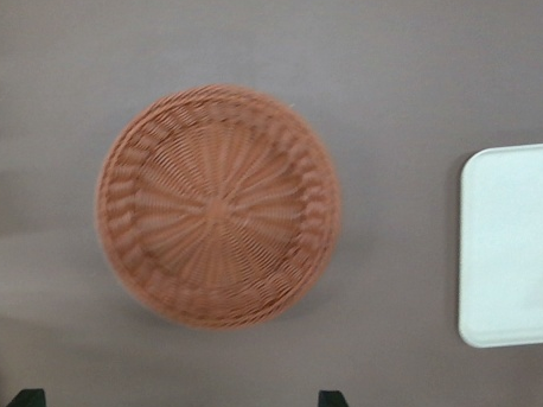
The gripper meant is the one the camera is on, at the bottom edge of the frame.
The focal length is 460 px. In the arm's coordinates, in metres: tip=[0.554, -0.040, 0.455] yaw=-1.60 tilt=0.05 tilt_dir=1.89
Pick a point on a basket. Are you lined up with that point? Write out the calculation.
Basket: pixel (217, 207)
Spot straight below the gripper: (223, 228)
Offset right in the image ≈ -0.008 m
Offset up in the image ≈ 0.027 m
Image right, in the arm's axes = (cos(yaw), sin(yaw)) = (cos(-1.60), sin(-1.60)) = (-0.029, -1.000)
Image up, in the arm's axes = (-sin(yaw), cos(yaw)) = (1.000, -0.029)
Move = offset right × image right + offset up × image up = -0.008 × (-0.029, -1.000) + 0.027 × (1.000, -0.029) = (0.027, 0.007) m
Goal = tip + move = (0.554, -0.040) + (0.027, 0.007) = (0.581, -0.033) m
Length of the move = √(0.027² + 0.007²) = 0.028 m
Lined up (within 0.02 m)? 0.028 ≥ 0.02, so no
